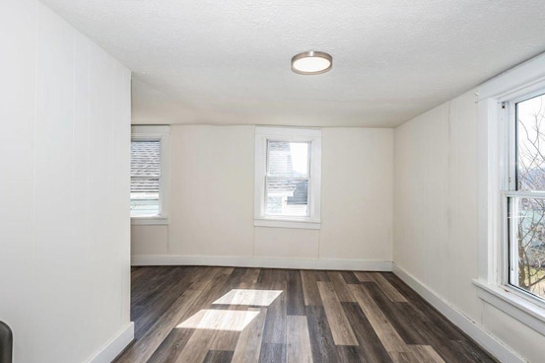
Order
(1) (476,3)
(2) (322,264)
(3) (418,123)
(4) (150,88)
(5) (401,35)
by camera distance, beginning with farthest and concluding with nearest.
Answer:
(2) (322,264), (3) (418,123), (4) (150,88), (5) (401,35), (1) (476,3)

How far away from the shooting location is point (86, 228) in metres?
1.90

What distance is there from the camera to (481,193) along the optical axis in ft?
7.69

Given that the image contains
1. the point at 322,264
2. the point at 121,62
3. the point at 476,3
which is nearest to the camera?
the point at 476,3

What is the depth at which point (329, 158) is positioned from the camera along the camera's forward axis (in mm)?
4486

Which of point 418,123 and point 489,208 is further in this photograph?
point 418,123

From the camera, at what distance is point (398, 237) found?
4.18 m

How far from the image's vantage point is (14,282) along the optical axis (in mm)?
1387

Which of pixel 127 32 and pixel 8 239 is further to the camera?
pixel 127 32

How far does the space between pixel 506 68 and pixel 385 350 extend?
7.68 ft

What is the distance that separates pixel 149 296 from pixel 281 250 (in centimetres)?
193

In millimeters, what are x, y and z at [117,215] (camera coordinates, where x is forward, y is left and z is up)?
(2237, 1152, -256)

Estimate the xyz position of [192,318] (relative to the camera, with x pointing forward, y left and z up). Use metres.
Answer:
(2.83, 0.76, -1.32)

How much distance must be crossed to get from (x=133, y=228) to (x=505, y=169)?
4740 millimetres

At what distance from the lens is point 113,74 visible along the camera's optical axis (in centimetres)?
219

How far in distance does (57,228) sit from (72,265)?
263 mm

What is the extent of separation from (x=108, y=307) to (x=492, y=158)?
3.16 m

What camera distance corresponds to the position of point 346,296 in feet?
11.0

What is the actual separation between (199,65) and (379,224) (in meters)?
3.50

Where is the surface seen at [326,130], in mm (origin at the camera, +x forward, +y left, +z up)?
(4482, -857, 791)

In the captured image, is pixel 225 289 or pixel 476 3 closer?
pixel 476 3

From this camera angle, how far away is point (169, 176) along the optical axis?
4643mm

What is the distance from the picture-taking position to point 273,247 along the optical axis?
4.53 m
